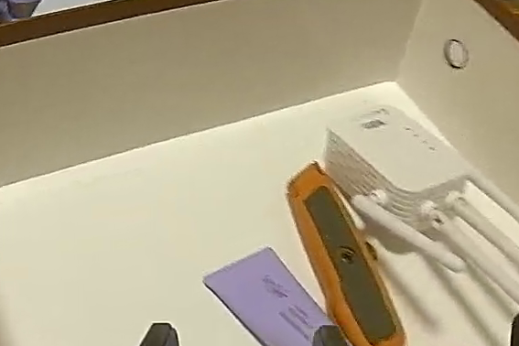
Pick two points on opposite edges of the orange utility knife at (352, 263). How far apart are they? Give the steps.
True span: about 3.4 cm
Edge pixels: (317, 278), (374, 255)
Span in the image = sqrt((374 - 317)^2 + (278 - 255)^2) = 61 px
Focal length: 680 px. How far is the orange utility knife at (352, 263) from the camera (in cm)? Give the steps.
Distance = focal length * true span / span in the image = 680 * 3.4 / 61 = 37.9 cm
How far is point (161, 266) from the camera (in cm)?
37.1
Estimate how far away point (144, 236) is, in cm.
38.4
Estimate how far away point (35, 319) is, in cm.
33.8
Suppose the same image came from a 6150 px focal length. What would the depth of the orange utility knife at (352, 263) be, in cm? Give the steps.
Distance = focal length * true span / span in the image = 6150 * 3.4 / 61 = 342.8 cm
